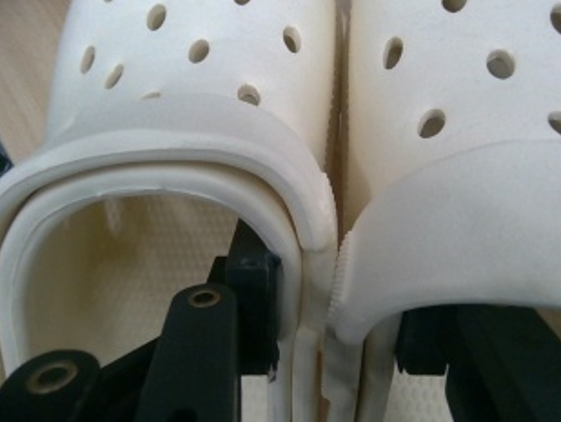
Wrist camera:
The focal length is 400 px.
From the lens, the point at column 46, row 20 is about 26 cm away.
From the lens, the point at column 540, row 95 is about 8 cm away.
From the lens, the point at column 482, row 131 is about 8 cm away.
